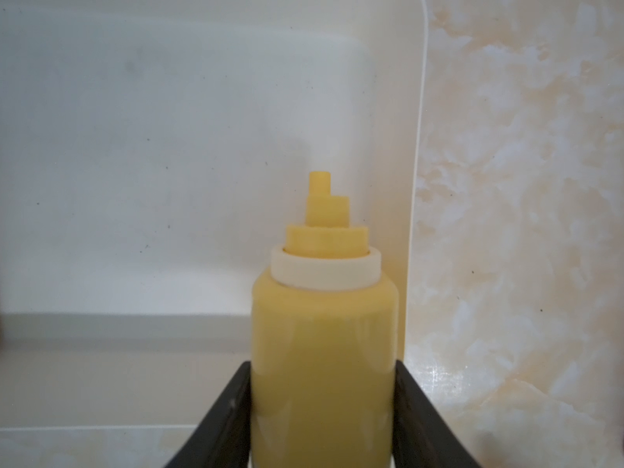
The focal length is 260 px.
Prompt: Looking at this photo, what's the depth of the white storage box at [114, 121]?
A. 24 centimeters B. 14 centimeters
Response: B

Prompt: what is distance of the spot at [568, 254] to the camera
A. 31 centimeters B. 15 centimeters C. 8 centimeters
Response: B

Prompt: I want to know how far the spot at [540, 280] is from the camera.
A. 51 centimeters B. 92 centimeters C. 28 centimeters D. 15 centimeters
Response: D

Prompt: What's the distance from my viewpoint to the spot at [293, 220]?
A. 14 centimeters B. 10 centimeters
Response: A

Prompt: The spot at [263, 414] vs the spot at [182, 378], which is nearer the lens?
A. the spot at [182, 378] B. the spot at [263, 414]
Response: B

